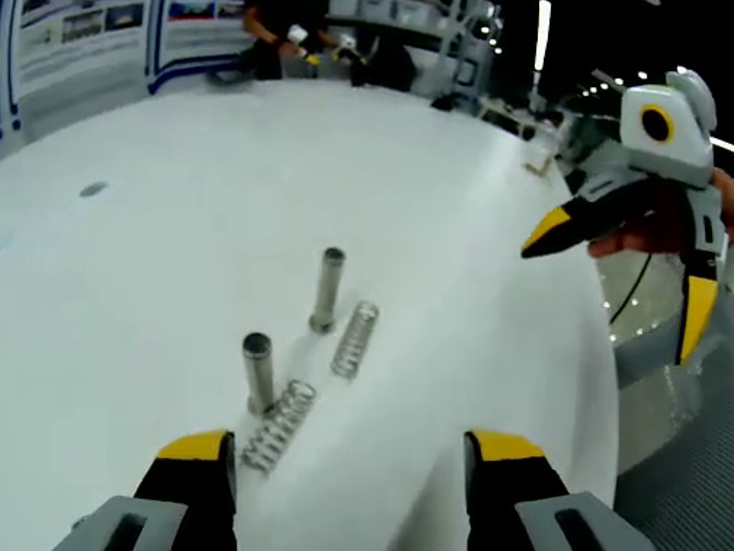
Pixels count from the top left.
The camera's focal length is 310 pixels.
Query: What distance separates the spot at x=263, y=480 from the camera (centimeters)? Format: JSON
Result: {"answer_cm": 11.5}
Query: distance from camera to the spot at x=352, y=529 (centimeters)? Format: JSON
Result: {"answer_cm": 10.6}
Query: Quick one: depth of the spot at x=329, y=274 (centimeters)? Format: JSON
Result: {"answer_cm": 16.0}
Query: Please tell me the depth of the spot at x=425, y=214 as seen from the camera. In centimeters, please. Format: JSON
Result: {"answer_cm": 34.6}
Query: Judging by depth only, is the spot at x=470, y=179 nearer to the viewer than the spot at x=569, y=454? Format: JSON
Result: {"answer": false}
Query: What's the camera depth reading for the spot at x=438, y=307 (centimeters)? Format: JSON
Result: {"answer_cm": 23.3}
